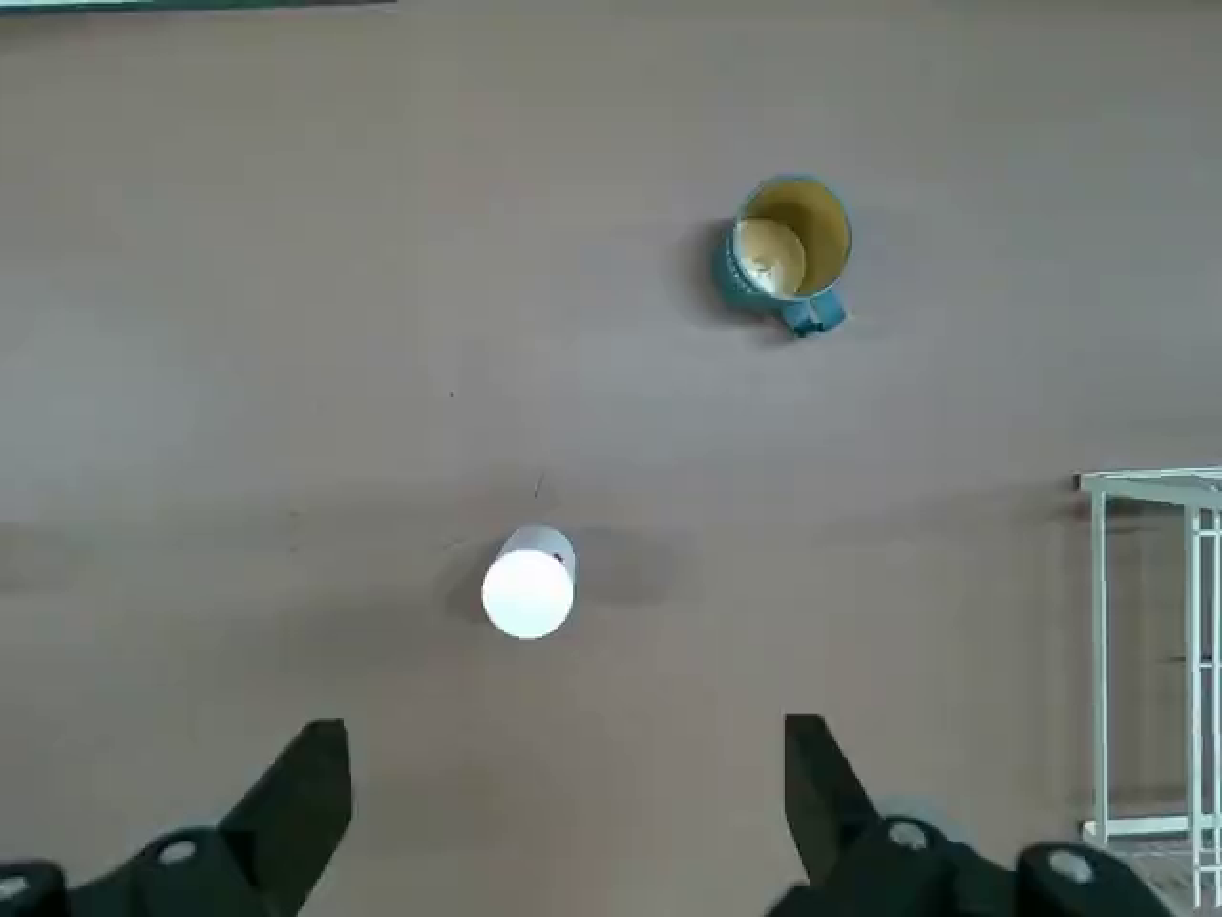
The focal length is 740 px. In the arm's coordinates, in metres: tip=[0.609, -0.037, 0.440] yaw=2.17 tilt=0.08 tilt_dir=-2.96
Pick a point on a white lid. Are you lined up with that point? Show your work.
White lid: at (527, 587)
Spot straight below the gripper: (587, 508)
Error right in the picture ~ -0.037 m
Error up in the picture ~ -0.039 m
Picture right, in the arm's axes = (cos(yaw), sin(yaw)) = (cos(2.17), sin(2.17)) = (-0.564, 0.826)
Picture up, in the arm's axes = (-sin(yaw), cos(yaw)) = (-0.826, -0.564)
Move = error right * picture right + error up * picture up = -0.037 * (-0.564, 0.826) + (-0.039) * (-0.826, -0.564) = (0.053, -0.009) m
Goal = tip + move = (0.609, -0.037) + (0.053, -0.009) = (0.662, -0.046) m
Length of the move = sqrt(0.053**2 + (-0.009)**2) = 0.054 m
Lined up (within 0.02 m)? 0.054 >= 0.02, so no
